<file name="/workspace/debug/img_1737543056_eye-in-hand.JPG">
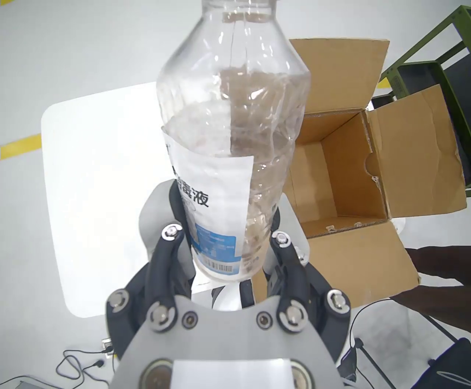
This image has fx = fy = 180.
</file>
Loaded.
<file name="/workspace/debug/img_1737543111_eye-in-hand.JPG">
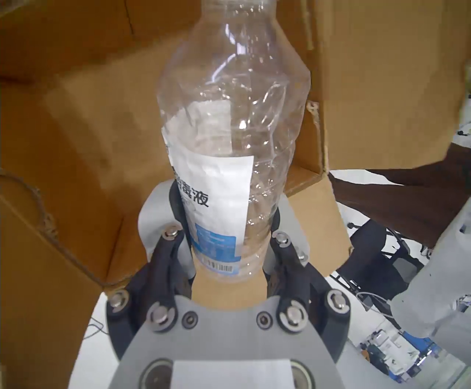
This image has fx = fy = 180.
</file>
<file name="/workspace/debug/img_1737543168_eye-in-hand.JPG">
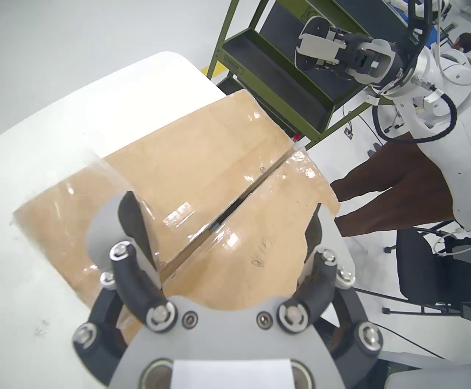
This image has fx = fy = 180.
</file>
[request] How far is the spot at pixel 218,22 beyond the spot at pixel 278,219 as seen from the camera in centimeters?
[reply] about 136.8 cm
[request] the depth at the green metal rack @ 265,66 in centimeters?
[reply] about 91.4 cm
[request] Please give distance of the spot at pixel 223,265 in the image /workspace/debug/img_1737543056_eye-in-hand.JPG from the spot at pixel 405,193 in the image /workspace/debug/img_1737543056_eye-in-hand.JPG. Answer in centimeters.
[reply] about 40.6 cm
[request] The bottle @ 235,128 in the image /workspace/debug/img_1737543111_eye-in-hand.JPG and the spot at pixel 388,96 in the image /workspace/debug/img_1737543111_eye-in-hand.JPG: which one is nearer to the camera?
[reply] the bottle @ 235,128 in the image /workspace/debug/img_1737543111_eye-in-hand.JPG
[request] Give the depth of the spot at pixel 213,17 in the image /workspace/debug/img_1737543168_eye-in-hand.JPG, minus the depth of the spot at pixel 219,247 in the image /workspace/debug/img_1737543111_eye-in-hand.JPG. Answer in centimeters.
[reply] 148.5 cm
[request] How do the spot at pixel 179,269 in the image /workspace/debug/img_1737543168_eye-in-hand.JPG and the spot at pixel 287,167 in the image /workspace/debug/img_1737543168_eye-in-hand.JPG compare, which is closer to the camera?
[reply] the spot at pixel 179,269 in the image /workspace/debug/img_1737543168_eye-in-hand.JPG
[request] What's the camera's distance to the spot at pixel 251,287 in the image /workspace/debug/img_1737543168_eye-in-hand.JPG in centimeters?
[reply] about 18.3 cm
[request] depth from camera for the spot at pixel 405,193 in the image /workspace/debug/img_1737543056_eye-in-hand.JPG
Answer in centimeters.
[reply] about 32.0 cm
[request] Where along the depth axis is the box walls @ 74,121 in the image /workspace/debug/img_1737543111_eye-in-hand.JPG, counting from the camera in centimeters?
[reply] about 23.2 cm
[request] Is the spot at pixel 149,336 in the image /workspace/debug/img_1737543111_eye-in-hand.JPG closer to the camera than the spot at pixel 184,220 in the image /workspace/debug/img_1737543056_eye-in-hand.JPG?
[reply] yes
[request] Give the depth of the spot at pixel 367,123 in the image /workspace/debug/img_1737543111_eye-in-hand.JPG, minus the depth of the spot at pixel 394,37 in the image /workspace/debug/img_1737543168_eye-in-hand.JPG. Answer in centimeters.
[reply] -55.1 cm
